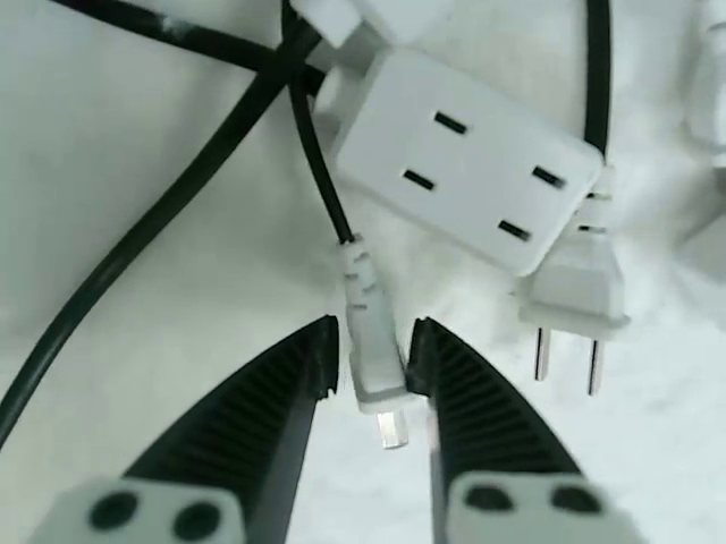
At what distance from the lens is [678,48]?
0.357ft

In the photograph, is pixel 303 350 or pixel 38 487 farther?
pixel 38 487

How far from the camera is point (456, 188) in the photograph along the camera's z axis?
0.104 metres

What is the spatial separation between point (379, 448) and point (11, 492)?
103 millimetres

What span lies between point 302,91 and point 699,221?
0.320 feet

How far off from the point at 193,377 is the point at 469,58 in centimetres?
10.0

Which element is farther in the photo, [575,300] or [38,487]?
[38,487]

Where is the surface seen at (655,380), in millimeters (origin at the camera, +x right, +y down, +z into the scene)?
(75, 29, 139)

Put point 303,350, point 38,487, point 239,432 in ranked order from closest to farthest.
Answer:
point 239,432, point 303,350, point 38,487

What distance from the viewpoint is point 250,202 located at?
4.52 inches

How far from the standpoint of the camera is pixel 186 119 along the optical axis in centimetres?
10.8

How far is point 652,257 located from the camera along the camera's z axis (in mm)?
126

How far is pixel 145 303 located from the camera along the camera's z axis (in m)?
0.122

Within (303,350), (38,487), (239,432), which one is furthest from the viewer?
(38,487)

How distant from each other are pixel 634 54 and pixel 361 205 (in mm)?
66

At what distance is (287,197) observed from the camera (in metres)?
0.115

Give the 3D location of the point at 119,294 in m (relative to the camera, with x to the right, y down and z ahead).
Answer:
(-0.061, 0.005, 0.121)

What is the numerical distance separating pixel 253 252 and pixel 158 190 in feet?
0.080

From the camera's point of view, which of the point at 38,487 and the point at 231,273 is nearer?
the point at 231,273

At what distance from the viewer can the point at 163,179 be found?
112 millimetres

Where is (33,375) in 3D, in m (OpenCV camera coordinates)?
(-0.082, 0.025, 0.122)

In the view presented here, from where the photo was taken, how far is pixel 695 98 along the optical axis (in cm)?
11.0

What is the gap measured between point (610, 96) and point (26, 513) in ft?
0.615
